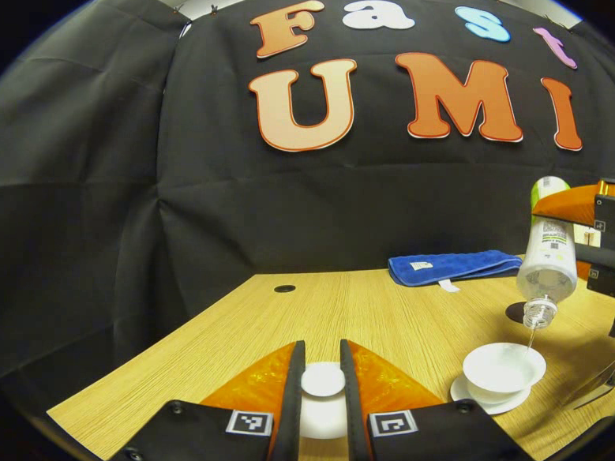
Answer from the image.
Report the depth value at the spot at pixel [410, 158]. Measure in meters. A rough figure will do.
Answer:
~0.58 meters
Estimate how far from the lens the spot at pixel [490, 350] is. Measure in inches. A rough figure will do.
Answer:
~7 inches
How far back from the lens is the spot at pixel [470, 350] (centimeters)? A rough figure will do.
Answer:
~25 centimeters
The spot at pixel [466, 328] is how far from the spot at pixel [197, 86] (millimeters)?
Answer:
~981 millimeters
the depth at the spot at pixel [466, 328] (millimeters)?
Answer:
~308 millimeters
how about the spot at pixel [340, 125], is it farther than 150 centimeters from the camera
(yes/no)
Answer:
No
